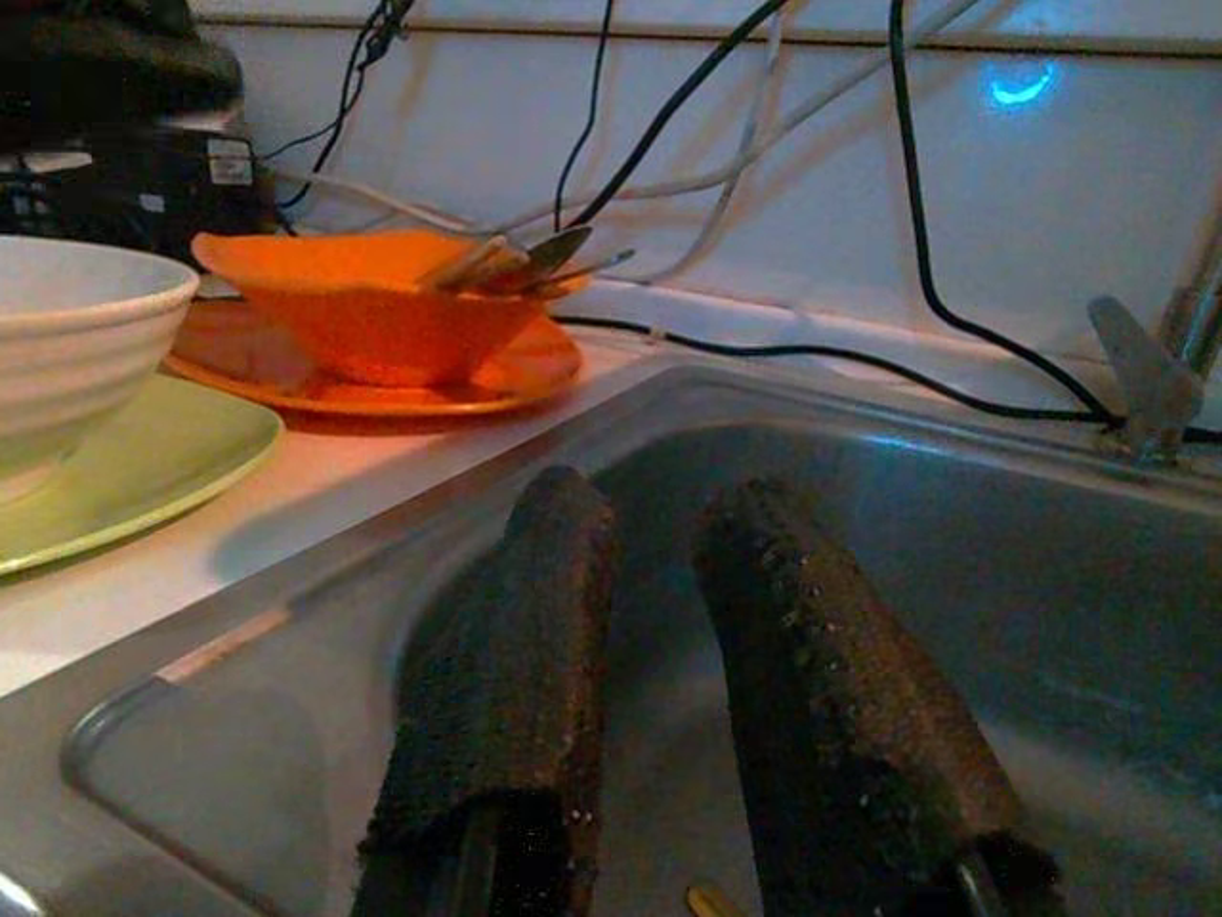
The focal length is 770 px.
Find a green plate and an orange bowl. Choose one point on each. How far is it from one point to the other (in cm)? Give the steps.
Green plate: pixel (184, 440), depth ~ 27.9 cm
Orange bowl: pixel (346, 295), depth ~ 31.9 cm
Difference in the image plane ~ 7.6 cm
Depth difference = 31.9 - 27.9 = 4.0 cm
Total distance = sqrt(difference in the image plane**2 + depth difference**2) = sqrt(7.6**2 + 4.0**2) = 8.6 cm
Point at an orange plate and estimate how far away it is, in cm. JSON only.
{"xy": [231, 348], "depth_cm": 40.3}
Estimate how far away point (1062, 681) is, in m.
0.396
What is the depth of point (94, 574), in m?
0.214
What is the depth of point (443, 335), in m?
0.355
